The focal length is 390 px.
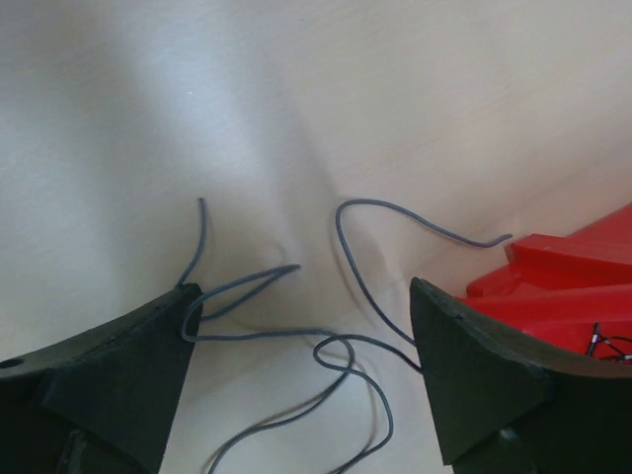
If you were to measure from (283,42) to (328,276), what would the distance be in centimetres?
9.4

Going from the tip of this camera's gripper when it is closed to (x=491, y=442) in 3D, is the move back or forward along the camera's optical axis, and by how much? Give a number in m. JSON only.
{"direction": "back", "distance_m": 0.073}

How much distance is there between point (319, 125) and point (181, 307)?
86 millimetres

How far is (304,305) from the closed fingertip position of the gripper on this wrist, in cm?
1.6

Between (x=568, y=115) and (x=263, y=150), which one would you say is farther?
(x=568, y=115)

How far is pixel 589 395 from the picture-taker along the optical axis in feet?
0.159

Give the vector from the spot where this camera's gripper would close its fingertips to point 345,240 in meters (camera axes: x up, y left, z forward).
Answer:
(0.019, -0.017, 0.014)

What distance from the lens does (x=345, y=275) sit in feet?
0.544

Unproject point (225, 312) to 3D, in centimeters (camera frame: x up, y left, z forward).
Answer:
(-2.9, 3.6, 15.4)

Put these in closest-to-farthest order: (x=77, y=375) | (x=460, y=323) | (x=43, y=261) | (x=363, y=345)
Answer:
(x=77, y=375), (x=460, y=323), (x=43, y=261), (x=363, y=345)

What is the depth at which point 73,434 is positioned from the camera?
0.228ft

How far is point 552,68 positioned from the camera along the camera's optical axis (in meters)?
0.180

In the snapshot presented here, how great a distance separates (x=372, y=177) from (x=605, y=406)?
0.412ft

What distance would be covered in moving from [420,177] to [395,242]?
3.0 cm

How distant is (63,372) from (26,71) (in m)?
0.112

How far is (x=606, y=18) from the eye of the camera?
0.185 meters

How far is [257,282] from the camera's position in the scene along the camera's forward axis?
0.512 feet

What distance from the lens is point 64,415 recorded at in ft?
0.220

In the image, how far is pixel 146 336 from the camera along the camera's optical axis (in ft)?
0.322

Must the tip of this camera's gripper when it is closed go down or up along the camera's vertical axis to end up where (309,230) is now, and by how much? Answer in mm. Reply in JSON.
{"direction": "up", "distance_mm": 23}

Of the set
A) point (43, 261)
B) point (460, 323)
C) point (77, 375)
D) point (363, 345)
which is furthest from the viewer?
point (363, 345)

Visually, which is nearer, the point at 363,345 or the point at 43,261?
the point at 43,261

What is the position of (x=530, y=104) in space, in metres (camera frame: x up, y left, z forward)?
(0.063, -0.099, 0.180)

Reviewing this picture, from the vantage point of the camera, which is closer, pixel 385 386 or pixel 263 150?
pixel 263 150

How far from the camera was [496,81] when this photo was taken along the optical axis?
0.173m

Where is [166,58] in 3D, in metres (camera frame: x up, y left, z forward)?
(0.064, 0.054, 0.138)
